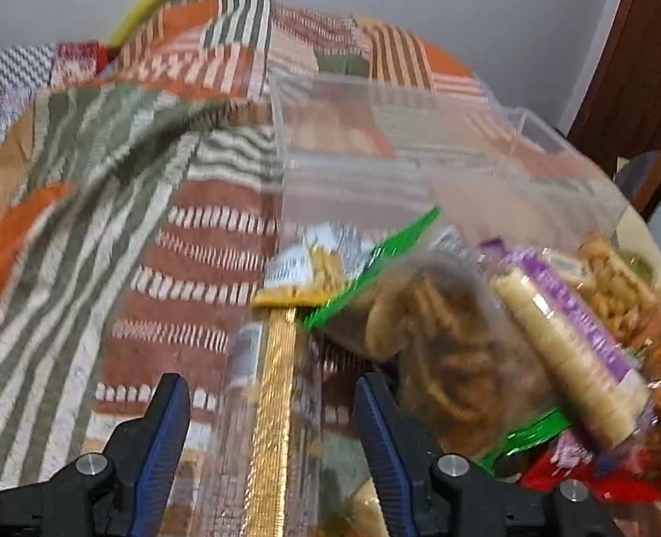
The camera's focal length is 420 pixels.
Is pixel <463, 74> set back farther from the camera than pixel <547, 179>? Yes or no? yes
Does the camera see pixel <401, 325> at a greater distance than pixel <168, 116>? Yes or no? no
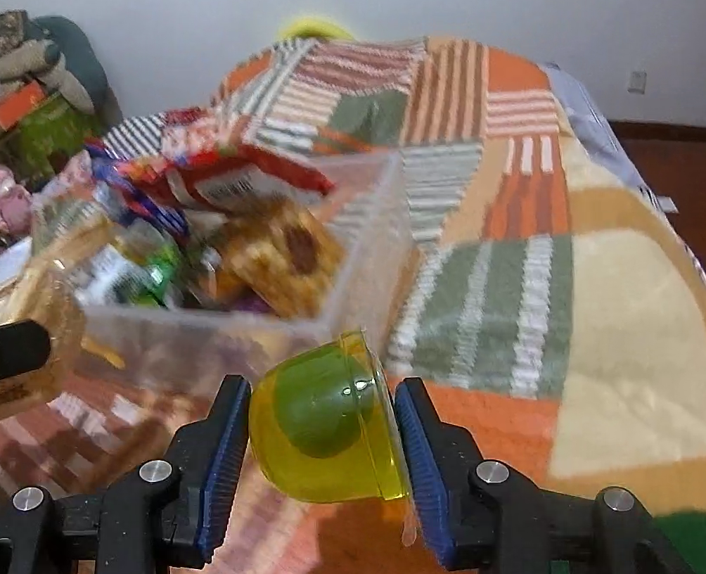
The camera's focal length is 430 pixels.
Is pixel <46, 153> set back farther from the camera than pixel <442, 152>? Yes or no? yes
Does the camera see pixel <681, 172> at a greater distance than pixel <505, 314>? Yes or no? yes
